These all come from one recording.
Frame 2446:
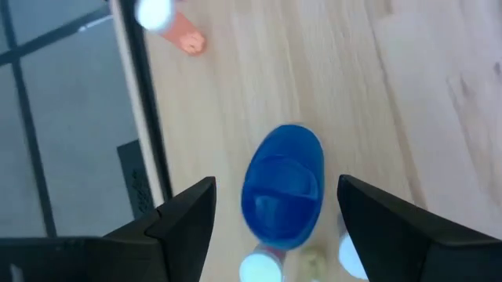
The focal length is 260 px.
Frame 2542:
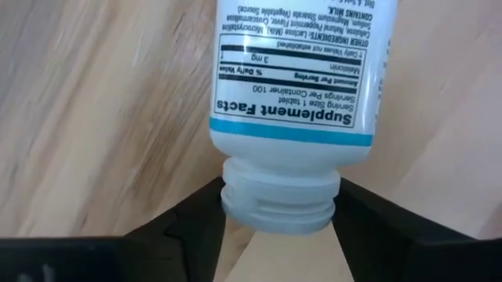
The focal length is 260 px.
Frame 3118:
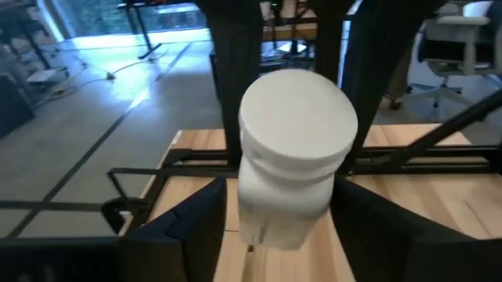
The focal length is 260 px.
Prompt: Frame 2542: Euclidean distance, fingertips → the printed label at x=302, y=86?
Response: Around 5.6 cm to the printed label at x=302, y=86.

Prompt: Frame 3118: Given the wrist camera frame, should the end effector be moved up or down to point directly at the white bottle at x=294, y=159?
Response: It has to go up to point at the white bottle at x=294, y=159.

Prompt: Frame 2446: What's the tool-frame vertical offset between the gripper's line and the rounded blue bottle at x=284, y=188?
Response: Moving 0.6 cm down aligns it.

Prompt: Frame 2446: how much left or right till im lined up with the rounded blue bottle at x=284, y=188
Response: Close to 0.4 cm right.

